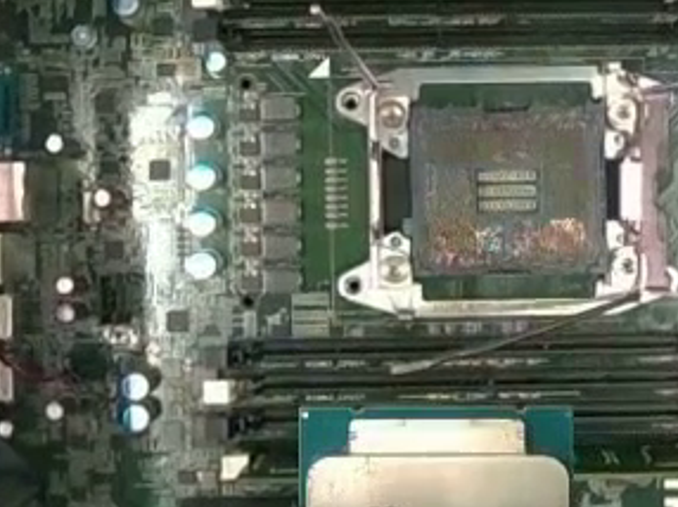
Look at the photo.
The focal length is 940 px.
The camera's distance to the socket at (503, 188) comes out to 28 cm.
The camera sees pixel (508, 76) at a depth of 28 cm.
The depth of pixel (207, 299) is 29 cm.
The estimated depth of pixel (221, 264) from the camera is 29 cm.
A string stretched from pixel (359, 446) to the socket at (503, 188) would measure 15 cm.
Relative to the camera, pixel (205, 470) sits at a depth of 29 cm.
When pixel (359, 446) and pixel (133, 411) are compared by distance to the camera, the closer is pixel (359, 446).
